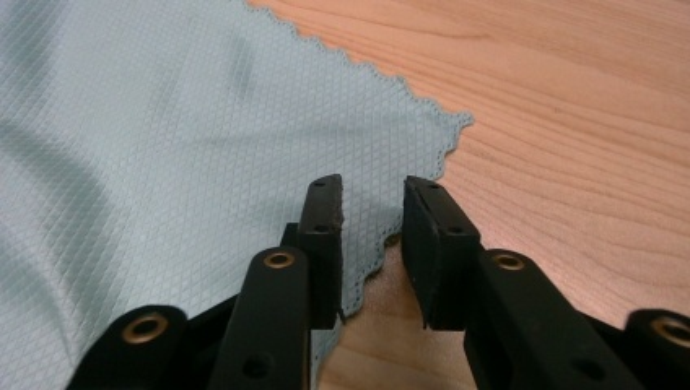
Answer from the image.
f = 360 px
depth from camera for the point at (298, 169)
Tell me briefly. Answer: Depth: 4.9 inches.
How much more distant from the viewpoint is the point at (506, 23) than the point at (67, 257)? Tell me briefly. Answer: The gap is 2.1 inches.
Distance from camera: which is greater, the point at (339, 140) or the point at (321, 244)? Tell me briefly. Answer: It would be the point at (339, 140).
Depth to the point at (614, 277), please. Tell me briefly. Answer: The depth is 4.1 inches.
Along the viewing direction, how far away is the point at (547, 41)? Tell me briefly. Answer: 5.7 inches, roughly.
If you measured straight from the point at (614, 277) to the point at (67, 257) with a ruler, what would you get? Tell me briefly. Answer: I get 6.1 inches.
